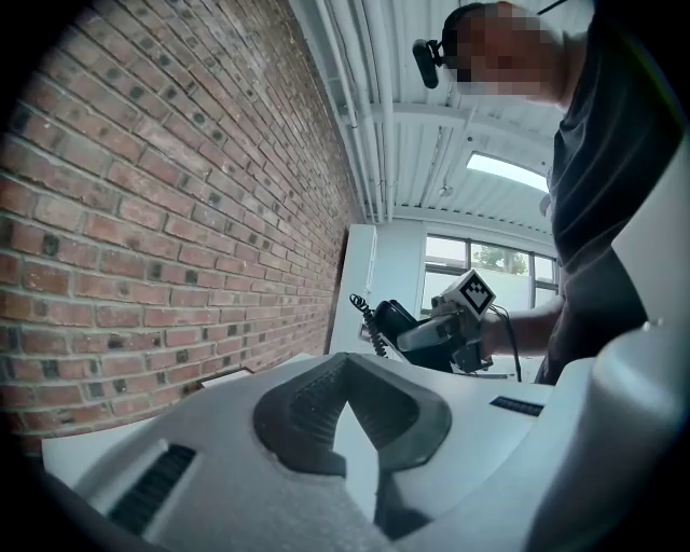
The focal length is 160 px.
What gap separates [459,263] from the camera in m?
2.804

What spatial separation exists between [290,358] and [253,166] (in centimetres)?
104.2

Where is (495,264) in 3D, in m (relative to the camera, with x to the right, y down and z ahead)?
(3.125, -0.165, 2.666)

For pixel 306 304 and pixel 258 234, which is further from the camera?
pixel 306 304

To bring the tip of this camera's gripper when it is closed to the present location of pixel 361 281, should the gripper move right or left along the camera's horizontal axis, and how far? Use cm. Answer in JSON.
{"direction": "right", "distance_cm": 15.8}

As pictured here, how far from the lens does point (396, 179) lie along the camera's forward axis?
2.164m

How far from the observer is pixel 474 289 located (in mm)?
215

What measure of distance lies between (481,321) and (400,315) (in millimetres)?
129

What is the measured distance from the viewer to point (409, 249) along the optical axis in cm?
274.0

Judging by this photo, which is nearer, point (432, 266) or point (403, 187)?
point (403, 187)

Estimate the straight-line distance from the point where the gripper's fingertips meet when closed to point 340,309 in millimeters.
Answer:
1487

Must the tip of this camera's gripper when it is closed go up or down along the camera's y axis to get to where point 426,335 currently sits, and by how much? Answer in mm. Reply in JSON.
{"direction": "down", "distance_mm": 32}

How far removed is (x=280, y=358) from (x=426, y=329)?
0.892 meters

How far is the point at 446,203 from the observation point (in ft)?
7.982

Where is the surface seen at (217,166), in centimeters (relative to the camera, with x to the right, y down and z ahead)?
(-38.4, -32.1, 36.5)

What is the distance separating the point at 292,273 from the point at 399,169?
2066mm

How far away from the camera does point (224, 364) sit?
1.557ft

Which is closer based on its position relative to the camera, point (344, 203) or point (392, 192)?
point (344, 203)

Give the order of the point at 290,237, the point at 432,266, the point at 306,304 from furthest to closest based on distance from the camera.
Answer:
1. the point at 432,266
2. the point at 306,304
3. the point at 290,237

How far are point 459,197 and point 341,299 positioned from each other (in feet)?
8.207

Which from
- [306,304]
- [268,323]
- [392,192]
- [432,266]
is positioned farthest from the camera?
[432,266]

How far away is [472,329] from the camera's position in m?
0.199

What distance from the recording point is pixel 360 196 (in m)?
2.222

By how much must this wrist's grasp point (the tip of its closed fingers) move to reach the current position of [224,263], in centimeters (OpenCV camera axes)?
(-40.2, -8.3, 35.7)

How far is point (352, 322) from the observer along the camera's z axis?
4.989ft

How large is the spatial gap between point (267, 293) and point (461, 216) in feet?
11.056

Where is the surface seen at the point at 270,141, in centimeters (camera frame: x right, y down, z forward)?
(-30.8, -54.4, 53.4)
